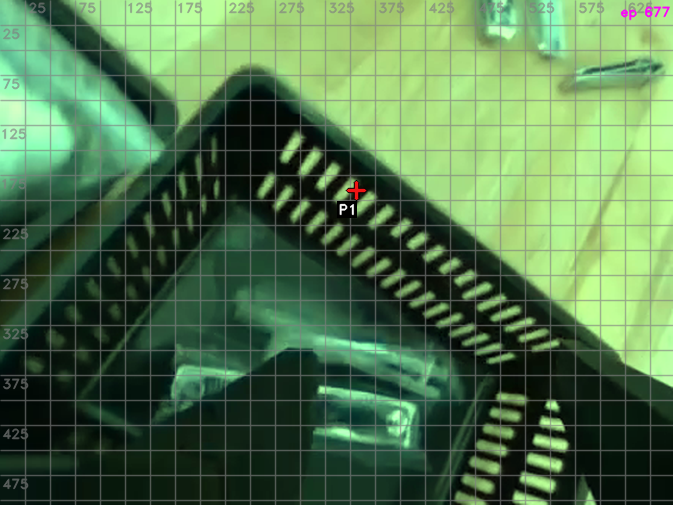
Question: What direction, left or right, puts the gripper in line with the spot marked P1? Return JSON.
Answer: {"value": "left"}

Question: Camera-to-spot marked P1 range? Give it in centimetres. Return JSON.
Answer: {"value_cm": 14.7}

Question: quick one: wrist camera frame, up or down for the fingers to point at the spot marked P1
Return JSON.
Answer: {"value": "up"}

